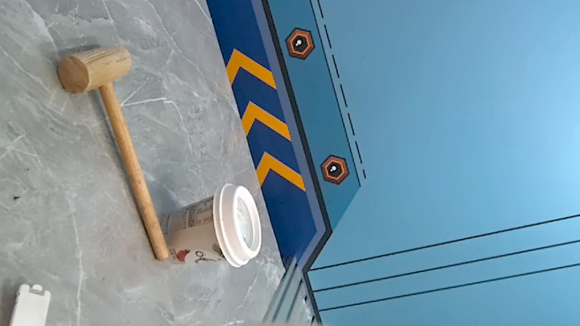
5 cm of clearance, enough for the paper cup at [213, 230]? No
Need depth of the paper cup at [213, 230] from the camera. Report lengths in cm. Somewhere near 43.7 cm.
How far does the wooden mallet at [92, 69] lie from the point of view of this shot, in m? The depth is 0.375 m.
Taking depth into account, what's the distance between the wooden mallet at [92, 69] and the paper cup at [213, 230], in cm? I get 16.2 cm.
